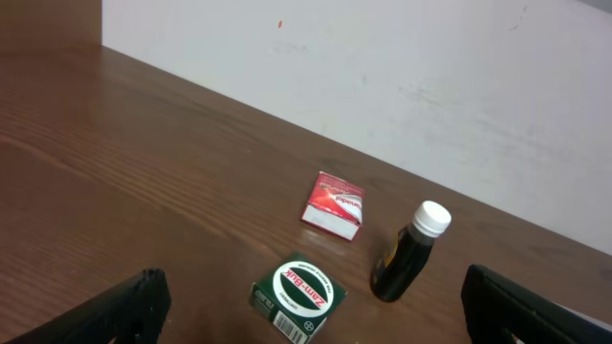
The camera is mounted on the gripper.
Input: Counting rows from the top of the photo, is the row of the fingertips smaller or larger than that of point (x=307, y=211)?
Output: Larger
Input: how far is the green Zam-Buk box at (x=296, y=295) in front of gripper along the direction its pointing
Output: 11.5 cm
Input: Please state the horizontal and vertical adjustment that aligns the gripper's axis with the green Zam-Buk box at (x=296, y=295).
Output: Left: 1.0 cm; down: 13.3 cm
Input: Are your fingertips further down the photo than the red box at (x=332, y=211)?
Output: Yes
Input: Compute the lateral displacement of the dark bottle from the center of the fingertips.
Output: Right: 8.7 cm
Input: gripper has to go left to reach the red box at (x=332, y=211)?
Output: No
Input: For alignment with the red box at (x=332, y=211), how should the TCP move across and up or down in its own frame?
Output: Right: 2.7 cm; down: 13.0 cm
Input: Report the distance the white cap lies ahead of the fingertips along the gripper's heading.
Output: 16.1 cm
